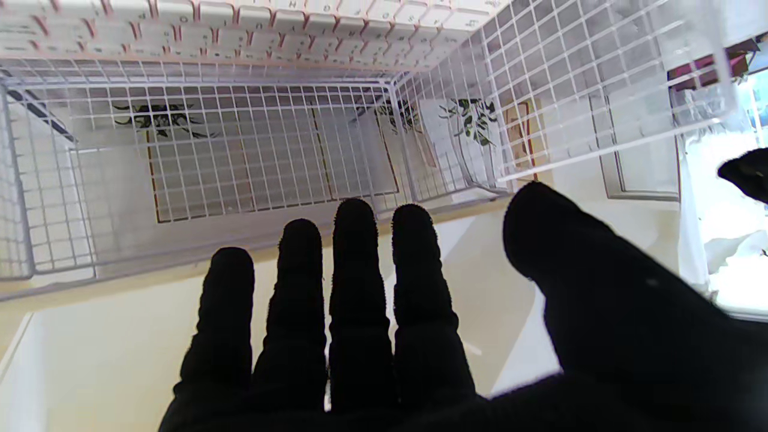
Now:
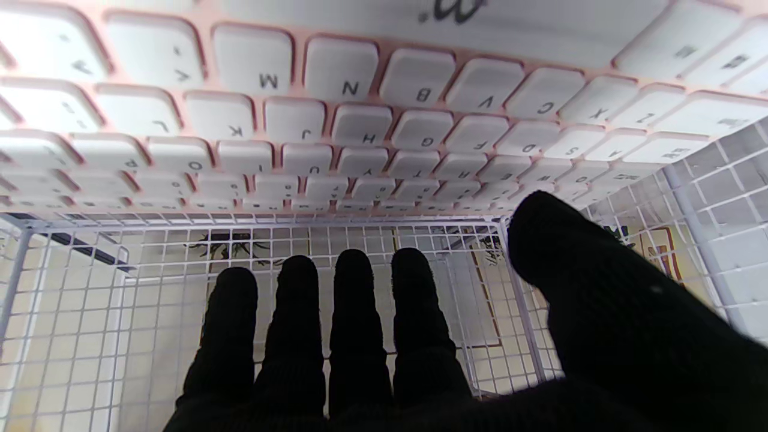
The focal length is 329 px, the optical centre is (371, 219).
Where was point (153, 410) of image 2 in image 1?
[129, 257]
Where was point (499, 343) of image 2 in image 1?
[397, 191]
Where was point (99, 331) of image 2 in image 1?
[55, 202]
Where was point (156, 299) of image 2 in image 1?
[102, 172]
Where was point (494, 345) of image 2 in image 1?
[396, 194]
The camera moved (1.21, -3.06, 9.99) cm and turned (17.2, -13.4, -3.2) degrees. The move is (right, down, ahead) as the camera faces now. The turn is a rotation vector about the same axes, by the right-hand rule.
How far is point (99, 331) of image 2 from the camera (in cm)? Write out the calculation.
Same point in image 1: (55, 202)
Lens distortion: small
With the camera's turn undone = (55, 202) rotated by (-17.2, 13.4, 3.2) degrees = (172, 284)
Parallax in x = 172 - 99 = 73 px
Pixels from centre = 172 - 371 = -199 px
Depth = (focal length * move right - pixels from centre * move ahead) / parallax = (329 * 1.21 - (-199) * 9.99) / 73 = (398.09 - (-1988.01)) / 73 = 2386.1 / 73 = 32.7 cm
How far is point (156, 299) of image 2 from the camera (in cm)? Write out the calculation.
Same point in image 1: (102, 172)
Lens distortion: small
With the camera's turn undone = (102, 172) rotated by (-17.2, 13.4, 3.2) degrees = (212, 261)
Parallax in x = 212 - 156 = 56 px
Pixels from centre = 212 - 371 = -159 px
Depth = (focal length * move right - pixels from centre * move ahead) / parallax = (329 * 1.21 - (-159) * 9.99) / 56 = (398.09 - (-1588.41)) / 56 = 1986.5 / 56 = 35.5 cm
